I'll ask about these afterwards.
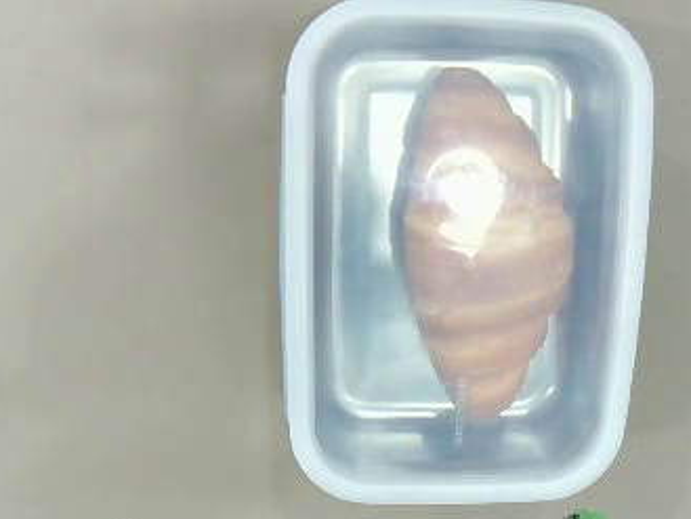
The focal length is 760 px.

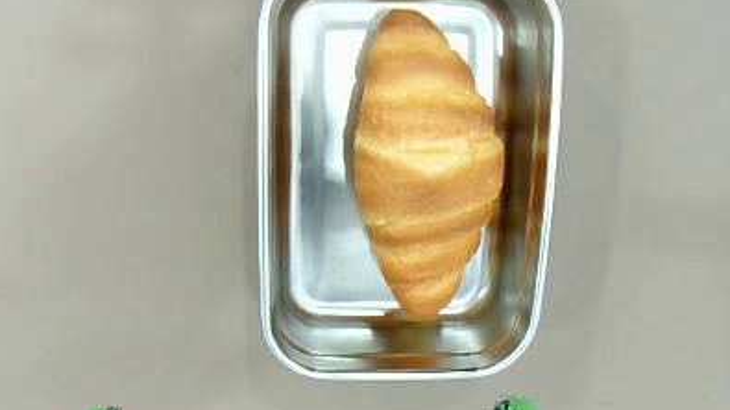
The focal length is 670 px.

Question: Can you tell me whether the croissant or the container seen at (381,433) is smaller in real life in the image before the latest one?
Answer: the croissant

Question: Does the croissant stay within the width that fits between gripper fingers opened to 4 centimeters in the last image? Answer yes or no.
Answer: no

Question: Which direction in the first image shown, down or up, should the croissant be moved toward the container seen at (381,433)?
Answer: down

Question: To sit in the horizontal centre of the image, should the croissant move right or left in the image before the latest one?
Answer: left

